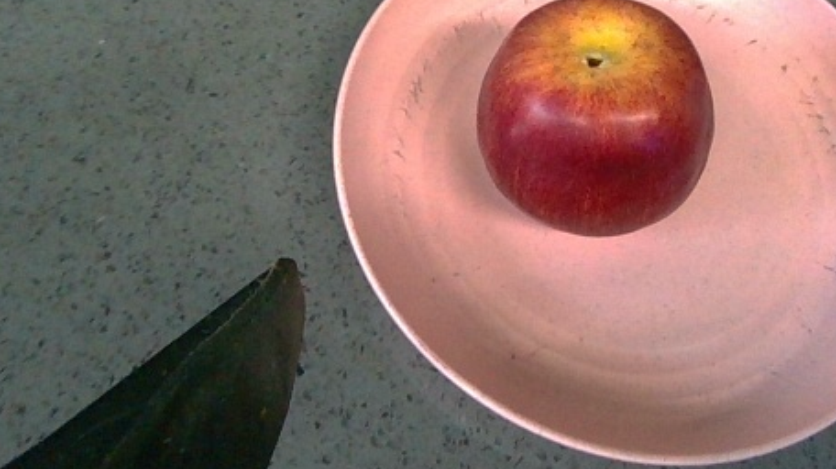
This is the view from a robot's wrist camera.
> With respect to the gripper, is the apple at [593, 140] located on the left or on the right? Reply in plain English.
Relative to the gripper, the apple at [593, 140] is on the right.
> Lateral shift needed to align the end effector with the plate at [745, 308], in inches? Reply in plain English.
Centering the tool tip on the plate at [745, 308] calls for a sideways translation of 2.8 in to the right.
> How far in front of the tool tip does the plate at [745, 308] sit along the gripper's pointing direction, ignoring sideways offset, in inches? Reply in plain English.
Depth-wise, along the approach, the plate at [745, 308] lies in front of the fingers by 4.6 in.
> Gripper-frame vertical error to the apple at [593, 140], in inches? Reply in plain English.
The up/down offset of the apple at [593, 140] from the tool axis, in the gripper frame, is 1.5 in down.
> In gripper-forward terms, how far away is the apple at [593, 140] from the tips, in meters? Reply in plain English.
The approach-axis offset between the TCP and the apple at [593, 140] is 0.108 m.
